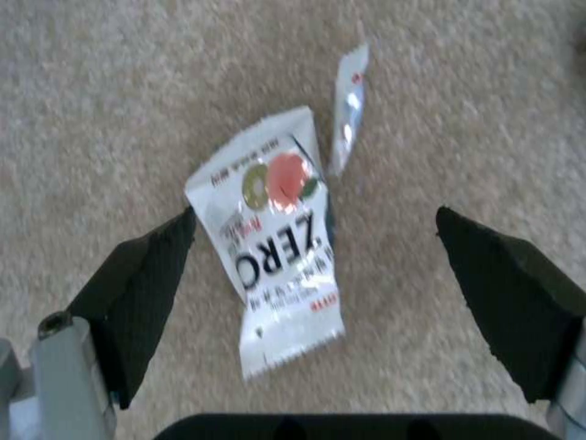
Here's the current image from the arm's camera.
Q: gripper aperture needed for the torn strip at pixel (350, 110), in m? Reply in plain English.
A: The width across the torn strip at pixel (350, 110) works out to 0.014 m.
